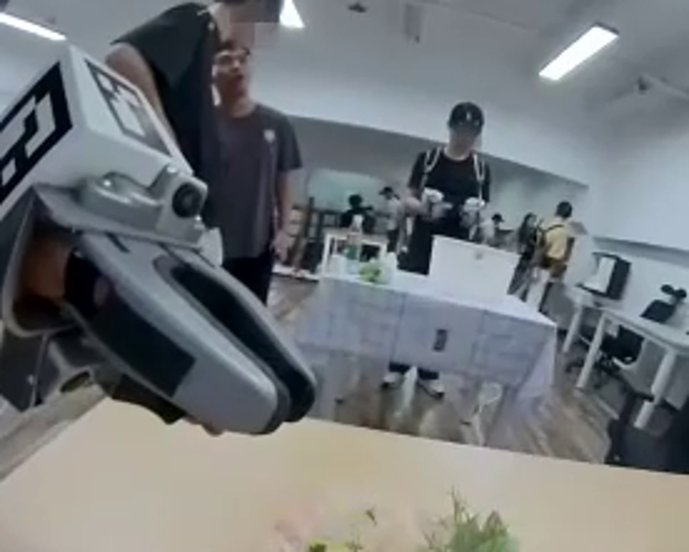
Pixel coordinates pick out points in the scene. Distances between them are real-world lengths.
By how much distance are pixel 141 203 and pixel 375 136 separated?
15.949ft

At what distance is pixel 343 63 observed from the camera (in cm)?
454.5

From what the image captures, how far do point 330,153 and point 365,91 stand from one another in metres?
0.85

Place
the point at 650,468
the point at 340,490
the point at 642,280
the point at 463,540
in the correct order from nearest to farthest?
the point at 463,540 → the point at 340,490 → the point at 650,468 → the point at 642,280

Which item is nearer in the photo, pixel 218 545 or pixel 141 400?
pixel 141 400

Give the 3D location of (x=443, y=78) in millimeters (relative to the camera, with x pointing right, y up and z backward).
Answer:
(1125, 2439, -4501)

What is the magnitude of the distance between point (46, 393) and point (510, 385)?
148.2 cm

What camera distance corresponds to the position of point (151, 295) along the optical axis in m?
0.13

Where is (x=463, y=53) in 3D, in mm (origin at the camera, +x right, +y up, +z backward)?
(1345, 2762, -4408)

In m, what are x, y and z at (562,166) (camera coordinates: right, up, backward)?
(2.682, 1.516, -4.444)

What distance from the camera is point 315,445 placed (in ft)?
1.25

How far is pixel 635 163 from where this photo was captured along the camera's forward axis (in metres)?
3.63

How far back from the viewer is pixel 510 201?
15.785ft

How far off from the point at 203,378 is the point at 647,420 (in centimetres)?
285.9

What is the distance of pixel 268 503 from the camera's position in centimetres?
28.5

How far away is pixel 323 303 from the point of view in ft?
4.65

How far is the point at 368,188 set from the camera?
470.9 centimetres

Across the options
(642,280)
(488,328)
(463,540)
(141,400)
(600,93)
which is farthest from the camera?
(600,93)

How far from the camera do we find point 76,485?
10.57 inches

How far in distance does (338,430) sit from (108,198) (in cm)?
35.2

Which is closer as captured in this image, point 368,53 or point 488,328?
point 488,328

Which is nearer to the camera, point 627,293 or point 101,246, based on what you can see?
point 101,246

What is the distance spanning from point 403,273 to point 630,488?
1.39 meters
